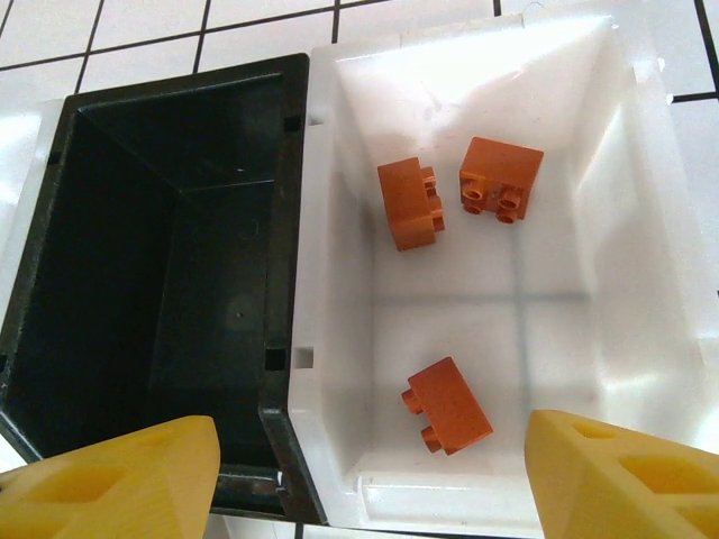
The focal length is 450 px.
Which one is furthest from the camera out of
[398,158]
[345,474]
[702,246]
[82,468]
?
[398,158]

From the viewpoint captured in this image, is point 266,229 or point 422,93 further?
point 266,229

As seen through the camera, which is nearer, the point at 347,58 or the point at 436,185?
the point at 347,58

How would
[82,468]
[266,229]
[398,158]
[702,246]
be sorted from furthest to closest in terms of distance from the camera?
1. [266,229]
2. [398,158]
3. [702,246]
4. [82,468]

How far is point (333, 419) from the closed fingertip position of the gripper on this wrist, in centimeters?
5.4

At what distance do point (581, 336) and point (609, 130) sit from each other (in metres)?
0.085

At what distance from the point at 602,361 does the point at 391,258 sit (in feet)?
0.341

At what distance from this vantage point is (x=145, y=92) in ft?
0.633

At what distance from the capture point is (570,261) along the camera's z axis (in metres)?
0.203

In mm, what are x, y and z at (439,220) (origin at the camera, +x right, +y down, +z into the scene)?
(38, -25, 210)

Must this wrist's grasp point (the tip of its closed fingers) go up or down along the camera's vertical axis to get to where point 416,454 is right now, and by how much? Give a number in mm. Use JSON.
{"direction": "down", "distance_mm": 44}

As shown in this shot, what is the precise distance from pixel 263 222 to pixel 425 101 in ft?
0.353

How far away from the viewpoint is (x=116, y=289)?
208 millimetres

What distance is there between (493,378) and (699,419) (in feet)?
0.286

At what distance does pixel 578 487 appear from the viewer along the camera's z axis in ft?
0.234

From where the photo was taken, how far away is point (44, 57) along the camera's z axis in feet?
1.140

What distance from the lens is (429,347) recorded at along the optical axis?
205 millimetres

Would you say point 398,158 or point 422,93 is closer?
point 422,93

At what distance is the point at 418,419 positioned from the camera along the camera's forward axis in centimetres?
19.6

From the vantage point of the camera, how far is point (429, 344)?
20.6 cm

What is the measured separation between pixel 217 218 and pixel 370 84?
0.121 metres

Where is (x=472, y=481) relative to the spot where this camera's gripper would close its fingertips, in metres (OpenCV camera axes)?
(0.036, 0.035, 0.055)

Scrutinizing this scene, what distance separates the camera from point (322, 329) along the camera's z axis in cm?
14.2

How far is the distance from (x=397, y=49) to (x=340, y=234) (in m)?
0.074

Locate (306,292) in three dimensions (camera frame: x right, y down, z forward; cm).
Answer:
(-1.7, 0.6, 14.6)

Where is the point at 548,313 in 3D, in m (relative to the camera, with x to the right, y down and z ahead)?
(0.085, 0.018, 0.198)

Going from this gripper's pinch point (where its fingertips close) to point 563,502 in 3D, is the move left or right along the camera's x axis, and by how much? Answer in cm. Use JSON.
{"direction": "right", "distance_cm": 3.3}
